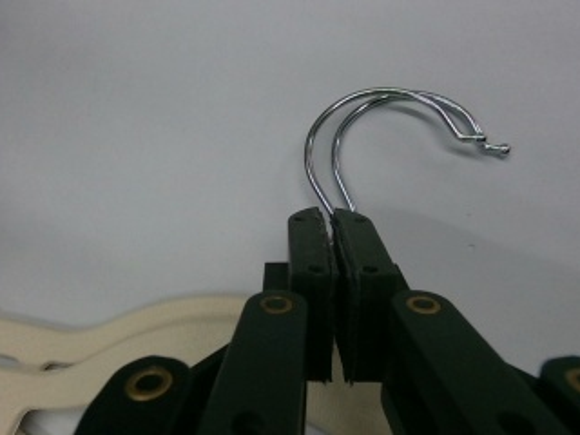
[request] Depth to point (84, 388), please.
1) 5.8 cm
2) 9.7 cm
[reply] 2
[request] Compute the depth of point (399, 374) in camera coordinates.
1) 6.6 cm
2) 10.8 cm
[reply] 1
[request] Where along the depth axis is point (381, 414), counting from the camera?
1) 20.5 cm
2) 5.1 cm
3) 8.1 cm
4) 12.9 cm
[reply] 3
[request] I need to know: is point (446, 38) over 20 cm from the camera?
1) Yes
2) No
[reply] 2
